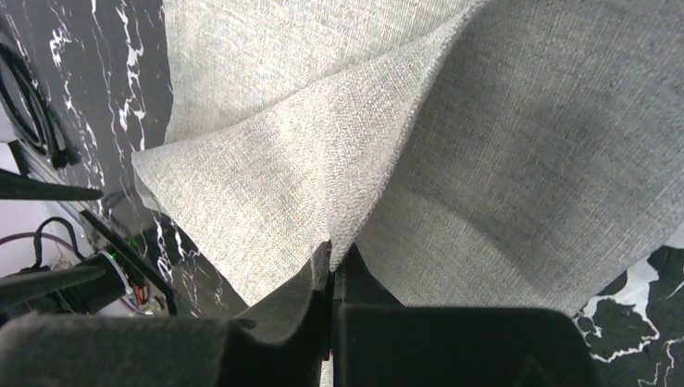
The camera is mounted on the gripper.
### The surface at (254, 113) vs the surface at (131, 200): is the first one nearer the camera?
yes

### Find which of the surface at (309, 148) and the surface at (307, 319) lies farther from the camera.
My answer is the surface at (309, 148).

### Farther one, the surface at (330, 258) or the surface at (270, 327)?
The surface at (330, 258), it's more distant.

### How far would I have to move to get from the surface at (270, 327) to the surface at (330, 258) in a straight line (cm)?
Estimated: 6 centimetres.

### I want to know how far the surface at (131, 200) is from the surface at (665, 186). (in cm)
Approximately 42 centimetres.

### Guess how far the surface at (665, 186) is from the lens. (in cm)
Estimated at 11 centimetres.

